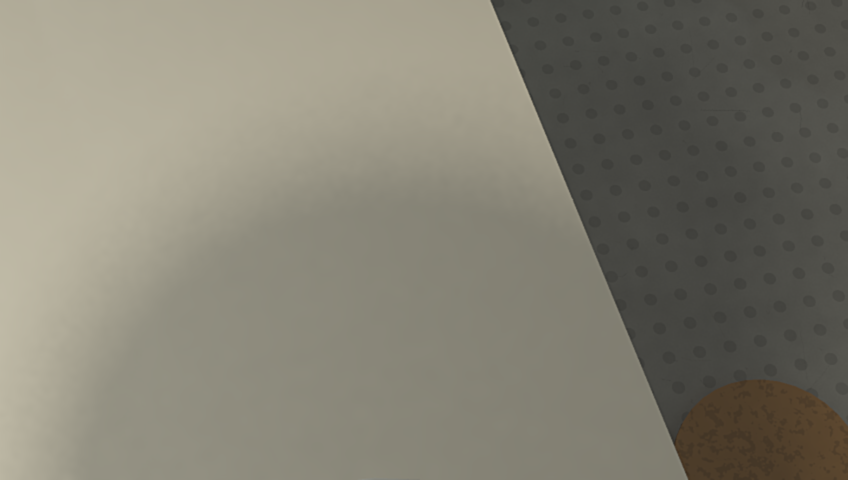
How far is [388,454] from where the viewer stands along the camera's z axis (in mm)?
237

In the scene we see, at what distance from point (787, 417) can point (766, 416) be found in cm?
1.1

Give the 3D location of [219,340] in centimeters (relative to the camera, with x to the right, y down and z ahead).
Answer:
(-3.6, 1.8, 24.4)

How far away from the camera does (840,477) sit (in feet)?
2.230

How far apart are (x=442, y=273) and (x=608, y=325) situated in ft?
0.104

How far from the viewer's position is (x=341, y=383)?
242 millimetres

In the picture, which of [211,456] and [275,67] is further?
[275,67]

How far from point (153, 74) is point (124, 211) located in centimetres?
3.1

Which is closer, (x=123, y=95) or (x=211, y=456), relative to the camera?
(x=211, y=456)

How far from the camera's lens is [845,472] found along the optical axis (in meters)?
0.681

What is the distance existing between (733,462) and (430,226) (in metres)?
0.462

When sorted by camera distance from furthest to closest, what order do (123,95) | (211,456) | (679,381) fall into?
(679,381), (123,95), (211,456)

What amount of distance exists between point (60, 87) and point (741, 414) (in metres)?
0.497

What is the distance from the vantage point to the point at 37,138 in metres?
0.261

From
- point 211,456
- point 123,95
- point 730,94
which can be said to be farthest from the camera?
point 730,94

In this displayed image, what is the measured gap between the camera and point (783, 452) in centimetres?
68.4

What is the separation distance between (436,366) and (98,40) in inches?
3.72

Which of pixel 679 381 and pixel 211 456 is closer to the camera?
pixel 211 456

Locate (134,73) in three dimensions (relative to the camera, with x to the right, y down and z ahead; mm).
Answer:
(-56, -32, 269)

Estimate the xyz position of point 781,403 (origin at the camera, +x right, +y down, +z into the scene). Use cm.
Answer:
(18.0, 8.2, 69.6)

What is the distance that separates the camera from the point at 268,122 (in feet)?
0.872

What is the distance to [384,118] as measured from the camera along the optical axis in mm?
268

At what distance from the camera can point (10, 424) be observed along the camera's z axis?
0.235m
